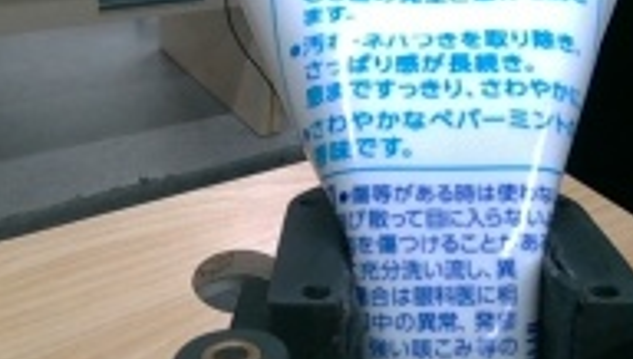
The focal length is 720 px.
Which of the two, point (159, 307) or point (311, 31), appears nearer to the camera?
point (311, 31)

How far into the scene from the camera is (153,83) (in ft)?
5.707

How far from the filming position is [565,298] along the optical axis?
76mm

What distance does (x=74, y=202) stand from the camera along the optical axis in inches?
51.61

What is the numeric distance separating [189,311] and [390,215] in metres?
0.272

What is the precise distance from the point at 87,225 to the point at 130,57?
5.011 feet

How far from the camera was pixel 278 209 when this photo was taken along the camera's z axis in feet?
1.370

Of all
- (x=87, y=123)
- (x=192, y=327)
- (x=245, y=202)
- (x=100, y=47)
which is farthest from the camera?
(x=100, y=47)

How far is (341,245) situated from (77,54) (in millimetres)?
1867

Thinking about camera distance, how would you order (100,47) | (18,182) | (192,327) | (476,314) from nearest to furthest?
(476,314) < (192,327) < (18,182) < (100,47)

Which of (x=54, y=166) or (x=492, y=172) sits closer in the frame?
(x=492, y=172)

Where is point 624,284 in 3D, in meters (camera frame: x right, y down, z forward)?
(0.034, 0.012, 0.076)

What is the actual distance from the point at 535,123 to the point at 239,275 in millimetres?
296

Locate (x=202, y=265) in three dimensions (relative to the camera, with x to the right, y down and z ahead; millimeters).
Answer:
(-58, 44, 369)

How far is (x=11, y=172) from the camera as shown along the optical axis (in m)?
1.367

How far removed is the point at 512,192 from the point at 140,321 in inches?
10.94

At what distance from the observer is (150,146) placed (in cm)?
150.2

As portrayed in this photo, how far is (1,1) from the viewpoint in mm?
1181

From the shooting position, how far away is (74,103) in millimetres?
1615

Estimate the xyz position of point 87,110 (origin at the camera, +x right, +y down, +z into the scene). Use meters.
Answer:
(-0.496, -0.149, 1.593)

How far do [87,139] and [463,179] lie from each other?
4.891ft

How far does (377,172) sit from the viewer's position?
83 millimetres

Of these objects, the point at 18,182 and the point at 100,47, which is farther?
the point at 100,47
